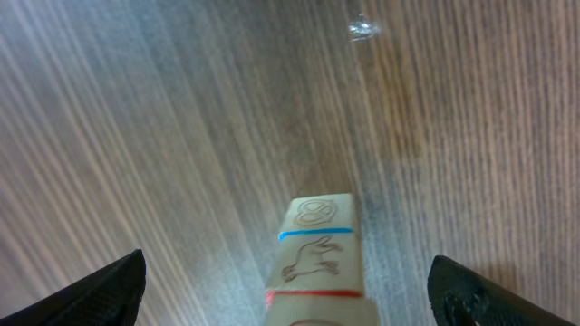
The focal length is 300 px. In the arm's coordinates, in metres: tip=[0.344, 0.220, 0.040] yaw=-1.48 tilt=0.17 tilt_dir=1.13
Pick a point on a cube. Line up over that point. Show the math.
Cube: pixel (319, 214)
Spot straight below the gripper: (286, 270)
Offset right in the picture ≈ 0.008 m
Offset up in the picture ≈ 0.004 m
Picture right, in the arm's axes = (cos(yaw), sin(yaw)) = (cos(-1.48), sin(-1.48)) = (0.091, -0.996)
Picture up, in the arm's axes = (-sin(yaw), cos(yaw)) = (0.996, 0.091)
Move = offset right × picture right + offset up × picture up = 0.008 × (0.091, -0.996) + 0.004 × (0.996, 0.091) = (0.005, -0.008) m
New position = tip + move = (0.344, 0.220) + (0.005, -0.008) = (0.349, 0.212) m
Distance to move = √(0.005² + (-0.008)²) = 0.009 m
Already lined up (within 0.02 m)? 0.009 < 0.02, so yes
